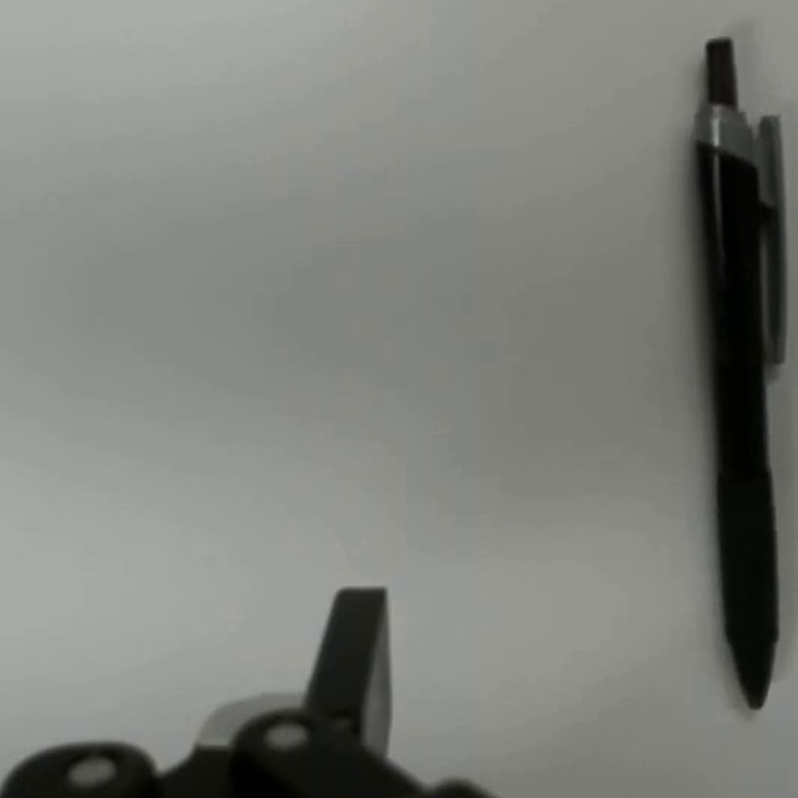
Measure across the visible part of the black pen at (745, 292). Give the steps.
Real size ≈ 13.4 cm
Opposite edges: (731, 44), (769, 681)
Size in pixels = √((769 − 731)² + (681 − 44)²) = 638 px
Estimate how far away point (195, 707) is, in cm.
26.4
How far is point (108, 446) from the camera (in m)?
0.233
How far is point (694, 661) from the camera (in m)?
0.250
